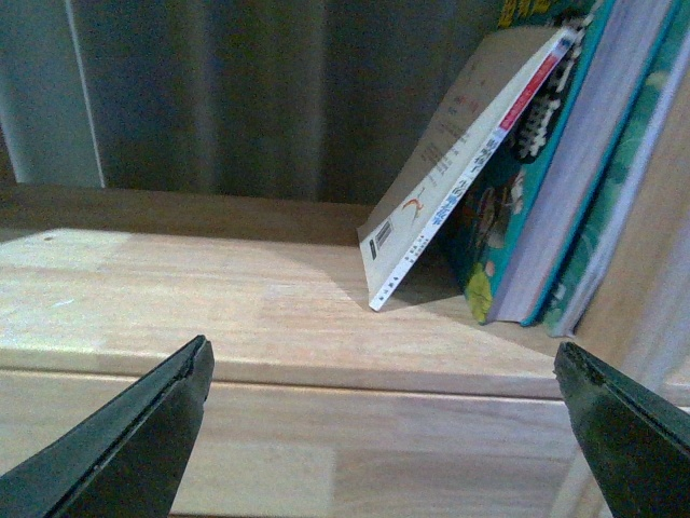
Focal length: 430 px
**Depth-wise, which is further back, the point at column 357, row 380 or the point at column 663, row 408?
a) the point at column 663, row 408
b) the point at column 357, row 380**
b)

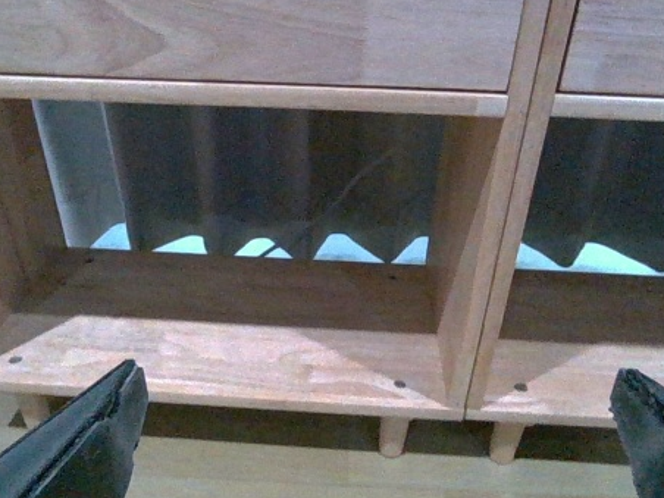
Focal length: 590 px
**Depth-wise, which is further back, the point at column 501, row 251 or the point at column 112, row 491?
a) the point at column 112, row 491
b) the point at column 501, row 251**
b)

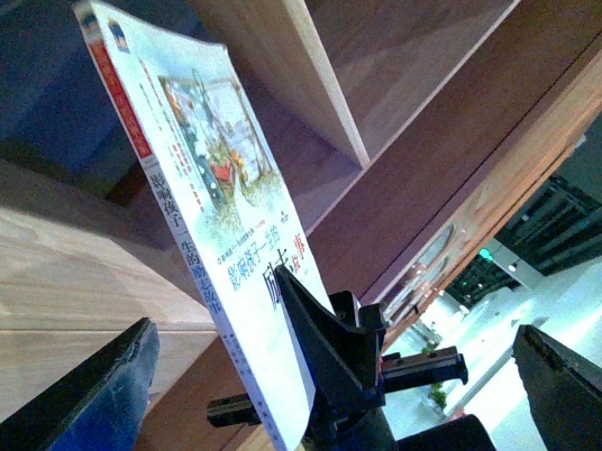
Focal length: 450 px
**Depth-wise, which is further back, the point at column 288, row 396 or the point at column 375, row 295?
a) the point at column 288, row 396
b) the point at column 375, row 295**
b)

